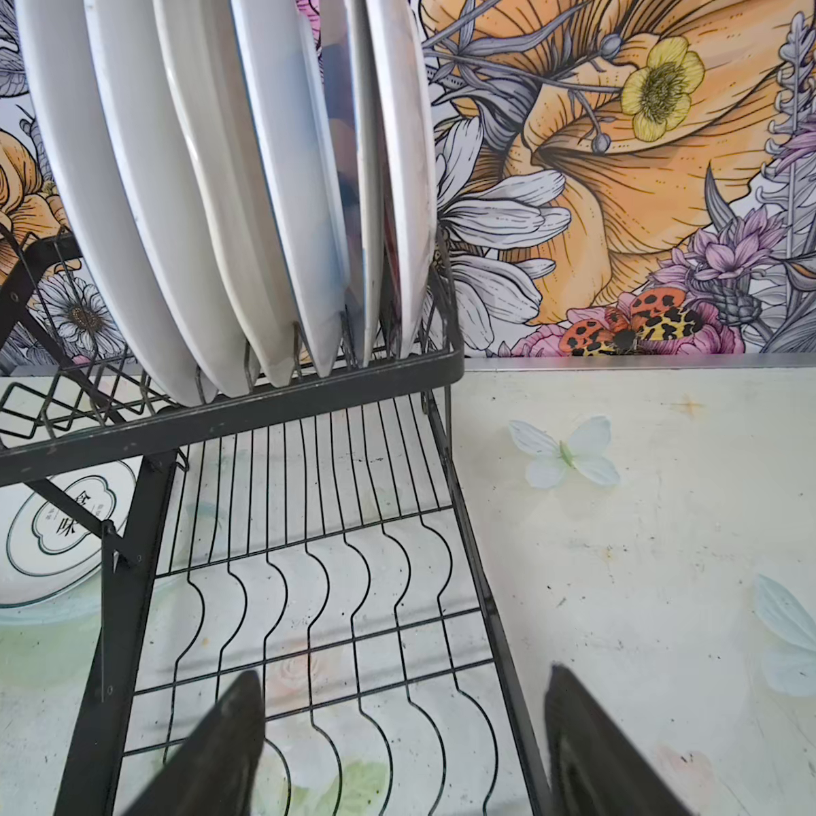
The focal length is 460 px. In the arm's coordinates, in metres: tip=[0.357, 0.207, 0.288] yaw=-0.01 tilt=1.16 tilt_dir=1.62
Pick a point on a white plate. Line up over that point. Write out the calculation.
White plate: pixel (160, 182)
Where the gripper would land: (451, 794)
Gap right in the image: about -0.071 m
Gap up in the image: about 0.132 m
Image right, in the arm's axes = (cos(yaw), sin(yaw)) = (cos(-0.01), sin(-0.01)) = (1.000, -0.010)
Image up, in the arm's axes = (-sin(yaw), cos(yaw)) = (0.010, 1.000)
Move = gap right * image right + gap up * image up = -0.071 * (1.000, -0.010) + 0.132 * (0.010, 1.000) = (-0.070, 0.133) m
New position = tip + move = (0.357, 0.207) + (-0.070, 0.133) = (0.287, 0.340) m
Length of the move = sqrt((-0.070)^2 + 0.133^2) = 0.150 m
Lined up before the move (within 0.02 m)? 0.150 >= 0.02, so no
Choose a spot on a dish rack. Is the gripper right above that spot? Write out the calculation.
Dish rack: pixel (287, 562)
Where the gripper would land: (451, 794)
Gap right in the image: about -0.135 m
Gap up in the image: about 0.159 m
Image right, in the arm's axes = (cos(yaw), sin(yaw)) = (cos(-0.01), sin(-0.01)) = (1.000, -0.010)
Image up, in the arm's axes = (-sin(yaw), cos(yaw)) = (0.010, 1.000)
Move = gap right * image right + gap up * image up = -0.135 * (1.000, -0.010) + 0.159 * (0.010, 1.000) = (-0.133, 0.160) m
New position = tip + move = (0.357, 0.207) + (-0.133, 0.160) = (0.224, 0.367) m
Length of the move = sqrt((-0.133)^2 + 0.160^2) = 0.208 m
Lined up (within 0.02 m)? 0.208 >= 0.02, so no
